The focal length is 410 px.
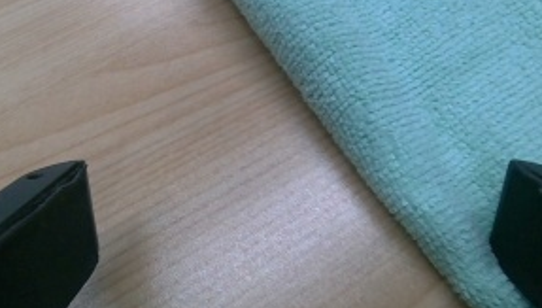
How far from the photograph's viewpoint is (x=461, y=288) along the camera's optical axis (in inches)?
3.36

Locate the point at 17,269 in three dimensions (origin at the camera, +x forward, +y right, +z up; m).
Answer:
(0.062, -0.039, -0.018)

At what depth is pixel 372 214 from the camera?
4.07 inches

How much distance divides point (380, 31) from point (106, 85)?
0.264ft

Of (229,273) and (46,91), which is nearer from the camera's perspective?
(229,273)

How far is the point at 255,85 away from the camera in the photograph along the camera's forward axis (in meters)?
0.123

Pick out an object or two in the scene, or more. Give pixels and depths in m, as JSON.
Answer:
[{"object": "cloth", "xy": [471, 76], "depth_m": 0.104}]

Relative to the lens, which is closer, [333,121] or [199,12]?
[333,121]

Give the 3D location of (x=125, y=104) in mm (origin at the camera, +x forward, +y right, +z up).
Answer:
(121, -43, 14)

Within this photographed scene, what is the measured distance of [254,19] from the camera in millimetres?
112

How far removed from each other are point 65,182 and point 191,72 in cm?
5.9

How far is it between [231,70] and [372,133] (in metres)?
0.052

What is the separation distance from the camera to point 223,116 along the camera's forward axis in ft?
0.388

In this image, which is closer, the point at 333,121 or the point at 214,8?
the point at 333,121

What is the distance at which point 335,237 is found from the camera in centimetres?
10.1

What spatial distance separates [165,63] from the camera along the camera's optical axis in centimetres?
12.8

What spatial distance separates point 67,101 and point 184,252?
0.061 metres

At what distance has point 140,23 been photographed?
0.446 ft
